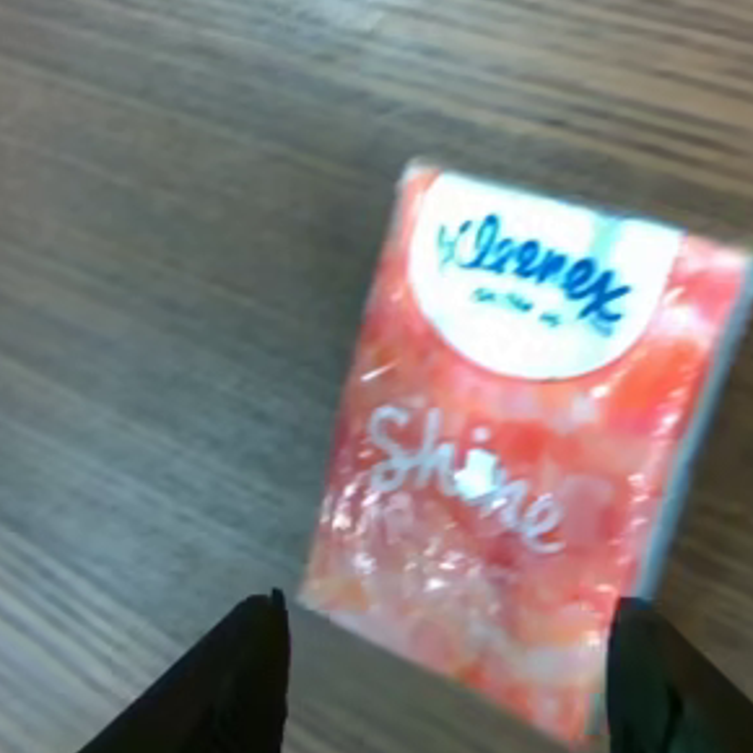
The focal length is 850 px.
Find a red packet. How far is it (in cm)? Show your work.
Location: (554, 318)
Edge pixels: (444, 674), (588, 208)
Size in pixels = √((588 - 444)² + (674 - 208)²) = 488 px
Real size ≈ 7.1 cm
Depth = focal length × real size / size in pixels = 850 × 7.1 / 488 = 12.4 cm
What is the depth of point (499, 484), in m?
0.119
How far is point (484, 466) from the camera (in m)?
0.121
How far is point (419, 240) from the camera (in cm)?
12.3
